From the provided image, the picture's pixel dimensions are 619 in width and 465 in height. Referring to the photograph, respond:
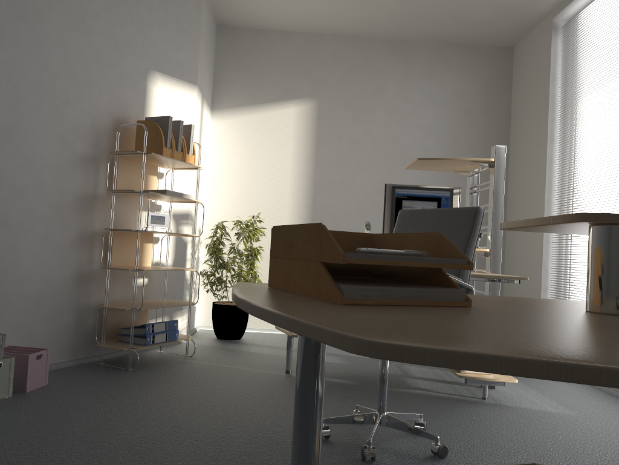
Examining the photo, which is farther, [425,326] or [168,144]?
[168,144]

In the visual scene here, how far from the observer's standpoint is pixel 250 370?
3557mm

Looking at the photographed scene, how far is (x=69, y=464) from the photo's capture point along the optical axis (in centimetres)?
191

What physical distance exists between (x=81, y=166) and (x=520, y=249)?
3812mm

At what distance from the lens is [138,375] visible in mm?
3240

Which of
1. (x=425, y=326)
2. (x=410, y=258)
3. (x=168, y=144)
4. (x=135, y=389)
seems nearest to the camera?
(x=425, y=326)

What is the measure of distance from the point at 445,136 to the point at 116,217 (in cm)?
327

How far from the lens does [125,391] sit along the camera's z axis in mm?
2882

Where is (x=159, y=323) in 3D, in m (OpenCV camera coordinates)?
(-1.01, 0.61, 3.61)

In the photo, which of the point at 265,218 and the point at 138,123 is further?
the point at 265,218

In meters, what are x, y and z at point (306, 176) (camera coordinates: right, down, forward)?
(-0.03, -0.55, 5.30)

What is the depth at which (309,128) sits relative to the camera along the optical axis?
5322 millimetres

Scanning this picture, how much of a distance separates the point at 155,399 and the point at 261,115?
3257mm

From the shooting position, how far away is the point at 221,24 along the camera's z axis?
5.29 meters

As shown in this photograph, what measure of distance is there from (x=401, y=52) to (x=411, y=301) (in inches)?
198

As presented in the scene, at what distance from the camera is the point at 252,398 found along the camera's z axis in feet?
9.46

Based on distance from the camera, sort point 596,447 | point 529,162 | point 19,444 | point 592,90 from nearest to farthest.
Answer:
point 19,444 → point 596,447 → point 592,90 → point 529,162

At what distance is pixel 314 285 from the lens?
817 mm

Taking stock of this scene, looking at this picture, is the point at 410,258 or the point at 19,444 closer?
the point at 410,258

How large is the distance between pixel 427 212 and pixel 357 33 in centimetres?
331

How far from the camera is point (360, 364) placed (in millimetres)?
3939

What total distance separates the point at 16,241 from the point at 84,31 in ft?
4.61

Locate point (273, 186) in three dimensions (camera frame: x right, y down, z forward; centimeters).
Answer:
(-35, -46, 529)
